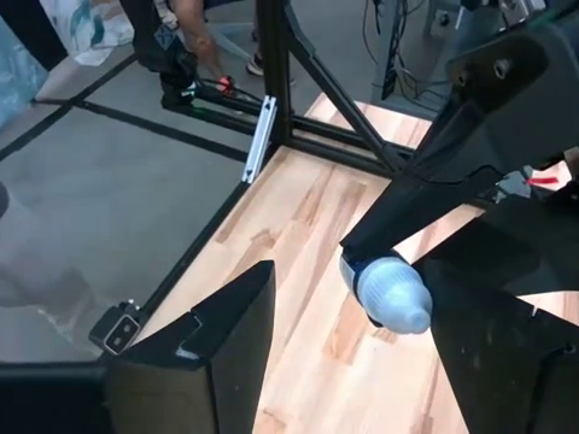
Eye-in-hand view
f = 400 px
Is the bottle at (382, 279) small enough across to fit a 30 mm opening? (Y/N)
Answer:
Y
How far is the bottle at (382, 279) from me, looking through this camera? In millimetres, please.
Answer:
approx. 108 mm
